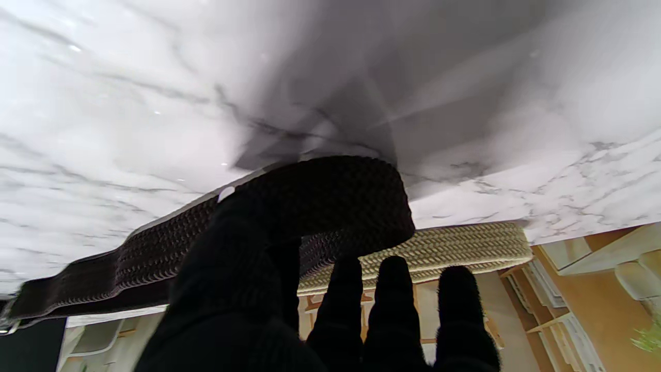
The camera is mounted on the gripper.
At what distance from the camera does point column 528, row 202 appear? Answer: 8.2 inches.
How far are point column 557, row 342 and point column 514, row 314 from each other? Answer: 3.1 inches.
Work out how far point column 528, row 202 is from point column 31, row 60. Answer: 10.6 inches.
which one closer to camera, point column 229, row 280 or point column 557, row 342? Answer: Point column 229, row 280.
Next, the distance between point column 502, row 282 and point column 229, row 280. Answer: 27.0 inches.
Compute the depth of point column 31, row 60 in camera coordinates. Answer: 2.7 inches.
